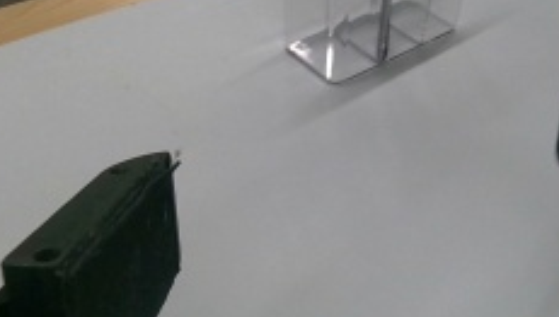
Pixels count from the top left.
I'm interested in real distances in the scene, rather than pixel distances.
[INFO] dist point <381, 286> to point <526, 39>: 25.3 cm.
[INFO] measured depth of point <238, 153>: 30.8 cm.
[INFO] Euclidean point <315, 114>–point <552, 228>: 15.2 cm.
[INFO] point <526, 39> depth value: 38.8 cm.
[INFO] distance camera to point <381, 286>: 24.4 cm.
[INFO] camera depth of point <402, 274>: 24.9 cm.
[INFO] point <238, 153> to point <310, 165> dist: 4.3 cm.
